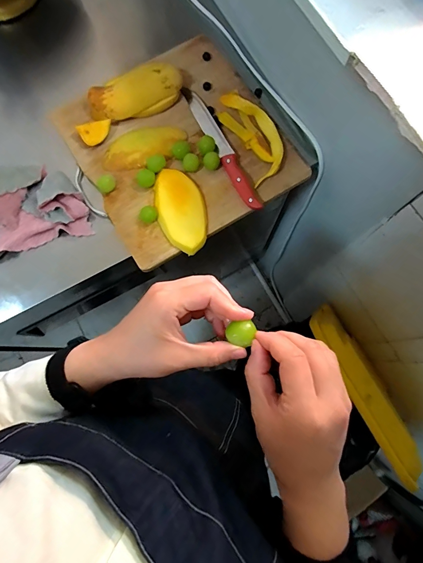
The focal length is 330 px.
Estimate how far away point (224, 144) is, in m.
0.56
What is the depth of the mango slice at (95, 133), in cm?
57.3
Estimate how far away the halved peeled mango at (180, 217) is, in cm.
54.7
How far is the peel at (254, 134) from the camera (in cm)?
57.7
